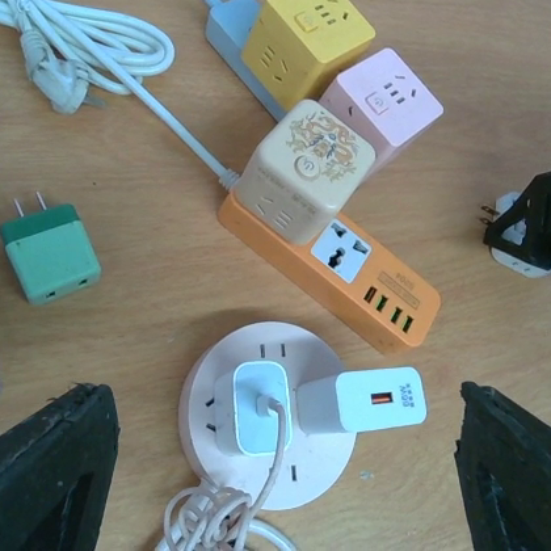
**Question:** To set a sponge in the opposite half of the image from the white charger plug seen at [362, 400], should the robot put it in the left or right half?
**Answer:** Left

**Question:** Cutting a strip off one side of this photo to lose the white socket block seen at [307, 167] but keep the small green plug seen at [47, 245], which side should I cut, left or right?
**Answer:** Right

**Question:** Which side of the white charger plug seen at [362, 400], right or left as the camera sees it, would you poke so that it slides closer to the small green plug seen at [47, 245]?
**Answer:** Right

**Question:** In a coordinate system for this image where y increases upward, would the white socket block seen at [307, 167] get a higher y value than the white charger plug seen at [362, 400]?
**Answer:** Yes

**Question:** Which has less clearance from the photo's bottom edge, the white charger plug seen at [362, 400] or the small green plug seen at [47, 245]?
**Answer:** The white charger plug

